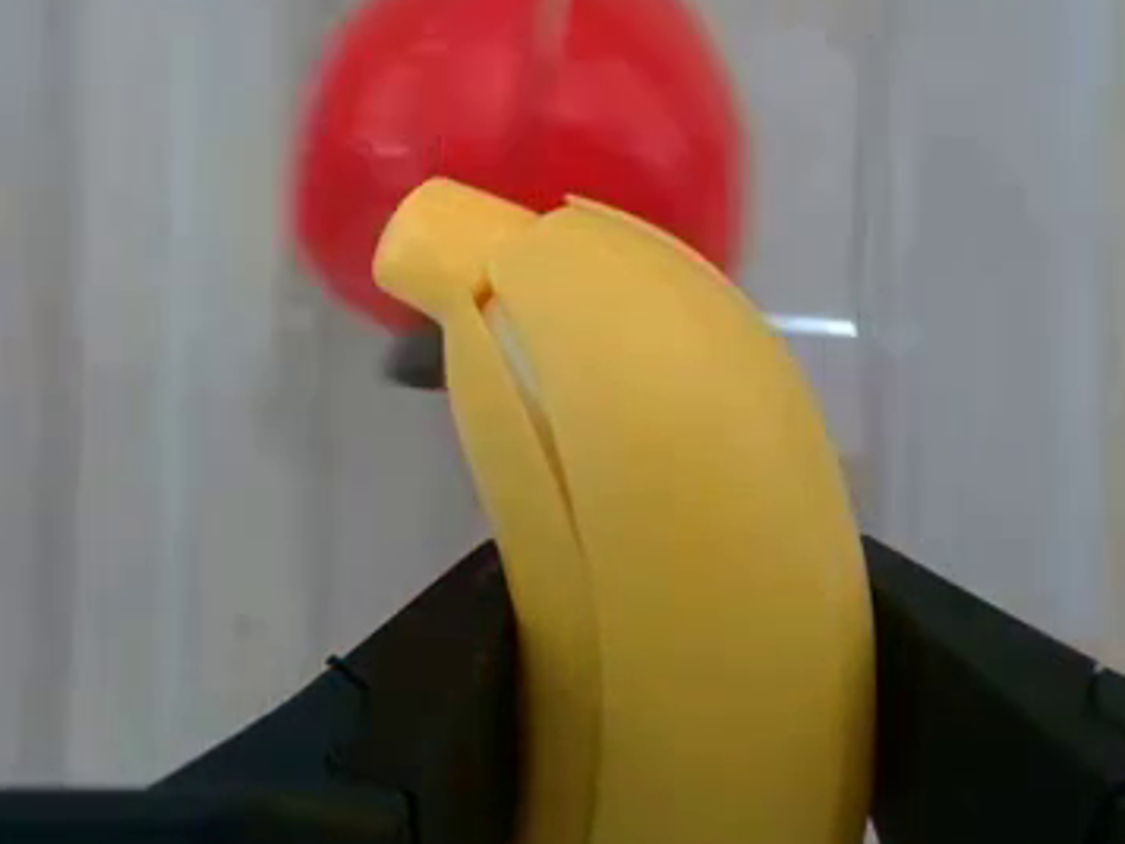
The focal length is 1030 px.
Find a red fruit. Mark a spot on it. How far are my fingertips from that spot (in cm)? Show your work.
Where the fingertips would meet: at (678, 582), depth ≈ 10.9 cm
Red fruit: at (521, 74), depth ≈ 11.0 cm
Forward = object depth - fingertip depth = 11.0 - 10.9 = 0.1 cm
Right of the fingertips ≈ -1.7 cm
Down from the fingertips ≈ -5.4 cm
Distance = sqrt(forward^2 + right^2 + down^2) = sqrt(0.1^2 + (-1.7)^2 + (-5.4)^2) = 5.7 cm
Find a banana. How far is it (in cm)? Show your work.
Pixel: (647, 445)
Opposite edges: (512, 590), (854, 532)
Apparent size = sqrt((854 - 512)^2 + (590 - 532)^2) = 347 px
Actual size ≈ 2.8 cm
Depth = focal length * actual size / apparent size = 1030 * 2.8 / 347 = 8.3 cm
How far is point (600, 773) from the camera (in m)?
0.079
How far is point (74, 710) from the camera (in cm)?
17.2
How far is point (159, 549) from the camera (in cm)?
17.1
